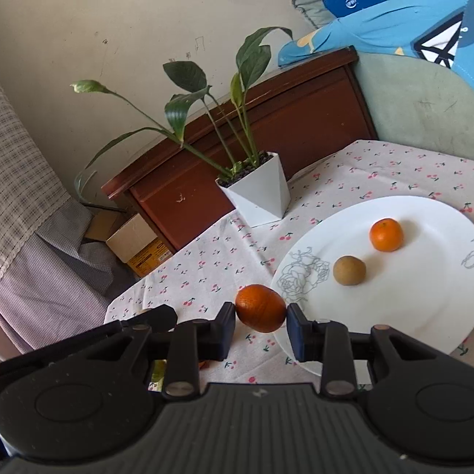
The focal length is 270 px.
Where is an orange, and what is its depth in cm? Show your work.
Pixel: (261, 310)
Opposite edges: (249, 326), (270, 289)
Size in the image = sqrt((270 - 249)**2 + (326 - 289)**2) = 43 px
True size ~ 2.3 cm
Depth = focal length * true size / size in the image = 270 * 2.3 / 43 = 14.4 cm
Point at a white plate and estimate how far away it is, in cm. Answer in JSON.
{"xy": [430, 288], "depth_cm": 18.4}
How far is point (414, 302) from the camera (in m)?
0.18
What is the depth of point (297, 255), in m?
0.29
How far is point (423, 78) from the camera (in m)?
0.28
